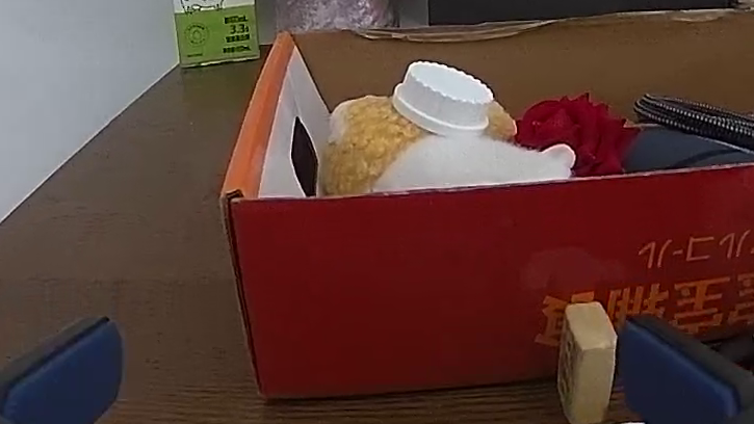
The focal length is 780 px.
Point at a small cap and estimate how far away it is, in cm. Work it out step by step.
Position in the image: (437, 98)
Opposite edges: (397, 85), (488, 115)
Size in the image = √((488 - 397)² + (115 - 85)²) = 96 px
Real size ≈ 3.9 cm
Distance from the camera = focal length × real size / size in the image = 780 × 3.9 / 96 = 31.7 cm
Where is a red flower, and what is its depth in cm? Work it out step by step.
Position in the image: (575, 122)
Opposite edges: (530, 108), (622, 157)
Size in the image = √((622 - 530)² + (157 - 108)²) = 104 px
Real size ≈ 4.5 cm
Distance from the camera = focal length × real size / size in the image = 780 × 4.5 / 104 = 33.8 cm
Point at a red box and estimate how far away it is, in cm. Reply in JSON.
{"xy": [437, 286], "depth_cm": 21.8}
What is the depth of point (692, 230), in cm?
21.4
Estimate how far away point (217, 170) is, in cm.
43.7
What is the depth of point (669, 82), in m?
0.436
